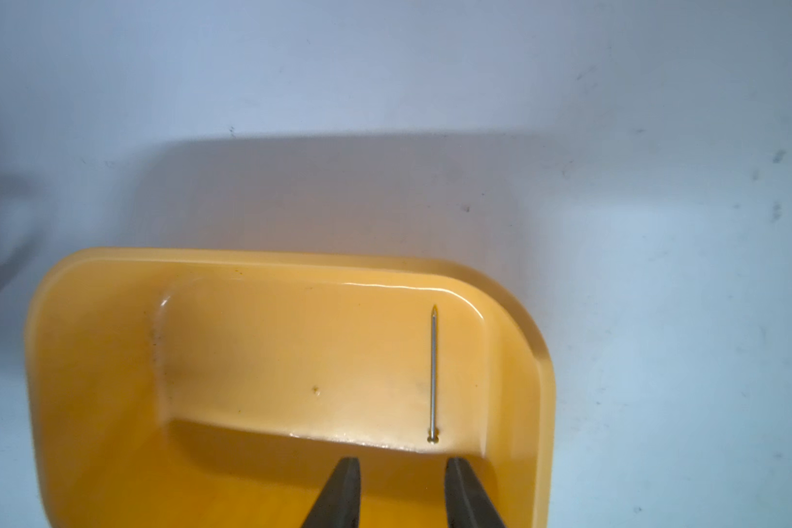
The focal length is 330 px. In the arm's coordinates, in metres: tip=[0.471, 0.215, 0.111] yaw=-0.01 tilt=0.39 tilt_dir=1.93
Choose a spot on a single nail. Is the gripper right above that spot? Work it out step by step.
Single nail: pixel (432, 372)
Where the gripper would land: (427, 364)
Offset right in the image ≈ 0.003 m
Offset up in the image ≈ -0.004 m
Image right, in the arm's axes = (cos(yaw), sin(yaw)) = (cos(-0.01), sin(-0.01)) = (1.000, -0.010)
Image up, in the arm's axes = (-sin(yaw), cos(yaw)) = (0.010, 1.000)
Move = offset right × image right + offset up × image up = 0.003 × (1.000, -0.010) + (-0.004) × (0.010, 1.000) = (0.003, -0.004) m
Goal = tip + move = (0.471, 0.215) + (0.003, -0.004) = (0.474, 0.211) m
Distance to move = √(0.003² + (-0.004)²) = 0.005 m
Lined up (within 0.02 m)? 0.005 < 0.02, so yes
